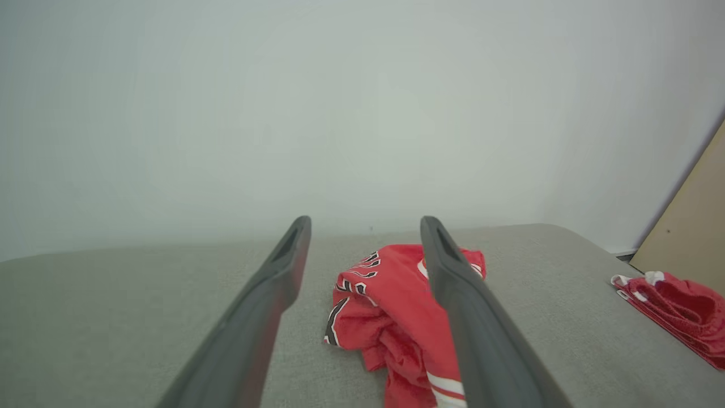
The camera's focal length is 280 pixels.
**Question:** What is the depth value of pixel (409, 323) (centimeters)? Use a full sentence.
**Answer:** The distance between the lens and pixel (409, 323) is 21.0 cm.

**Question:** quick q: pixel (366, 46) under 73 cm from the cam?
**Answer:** yes

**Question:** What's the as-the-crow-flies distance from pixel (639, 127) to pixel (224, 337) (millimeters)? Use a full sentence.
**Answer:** The distance separating pixel (639, 127) and pixel (224, 337) is roughly 1136 mm.

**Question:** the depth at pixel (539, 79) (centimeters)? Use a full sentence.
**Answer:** Pixel (539, 79) appears at a camera distance of 60.3 cm.

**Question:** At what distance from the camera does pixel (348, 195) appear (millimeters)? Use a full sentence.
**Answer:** In this image, the depth of pixel (348, 195) is roughly 587 mm.

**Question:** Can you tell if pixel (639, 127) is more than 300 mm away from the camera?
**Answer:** yes

